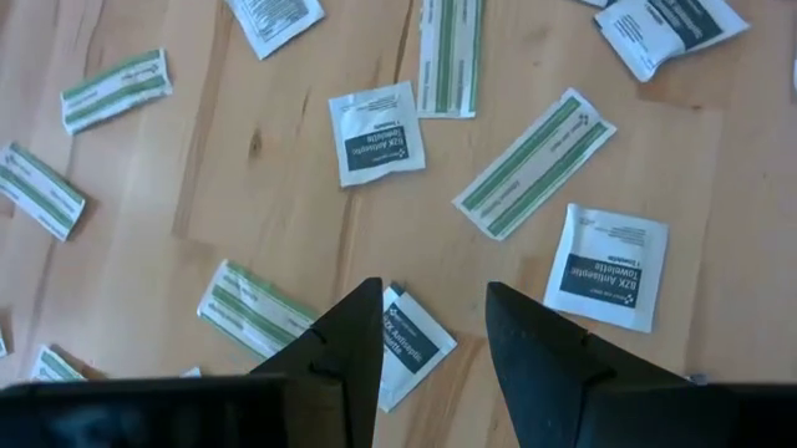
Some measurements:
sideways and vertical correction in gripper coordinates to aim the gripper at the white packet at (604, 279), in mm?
Right by 95mm, down by 41mm
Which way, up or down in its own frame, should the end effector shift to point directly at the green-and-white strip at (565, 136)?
Up
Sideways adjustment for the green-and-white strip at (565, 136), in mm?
Right by 79mm
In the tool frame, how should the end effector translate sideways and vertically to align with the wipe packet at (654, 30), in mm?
Right by 124mm, up by 81mm
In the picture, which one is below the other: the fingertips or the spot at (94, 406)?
The spot at (94, 406)
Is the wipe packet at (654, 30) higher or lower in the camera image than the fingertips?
Higher
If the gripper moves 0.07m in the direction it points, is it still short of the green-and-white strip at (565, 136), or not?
Yes
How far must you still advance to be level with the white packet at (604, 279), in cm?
9.1cm
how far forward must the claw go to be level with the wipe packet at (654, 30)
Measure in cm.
14.0cm
